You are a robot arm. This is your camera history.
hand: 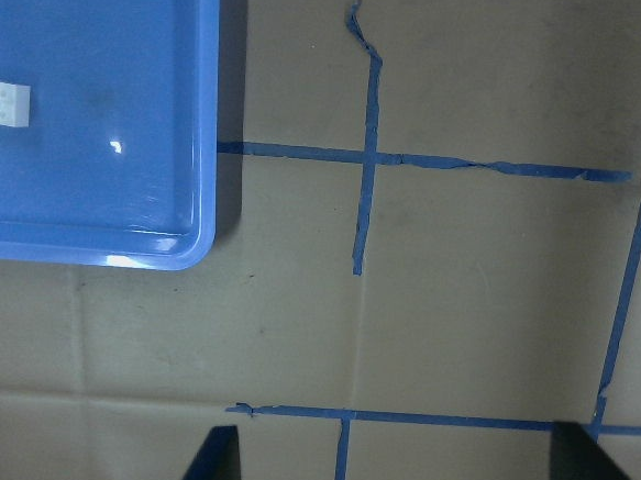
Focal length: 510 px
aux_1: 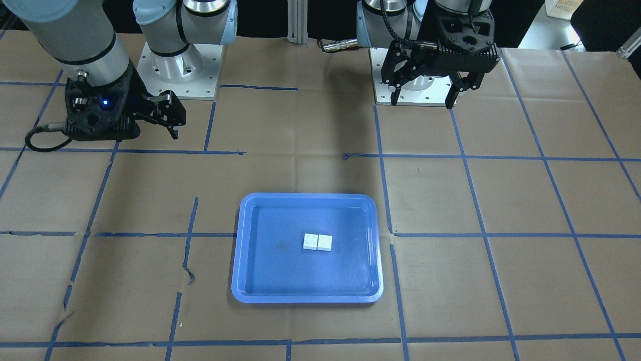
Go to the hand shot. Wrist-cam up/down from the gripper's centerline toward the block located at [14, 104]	Up
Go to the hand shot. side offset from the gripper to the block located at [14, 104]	Left: 27.9 cm
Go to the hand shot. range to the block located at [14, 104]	39.6 cm
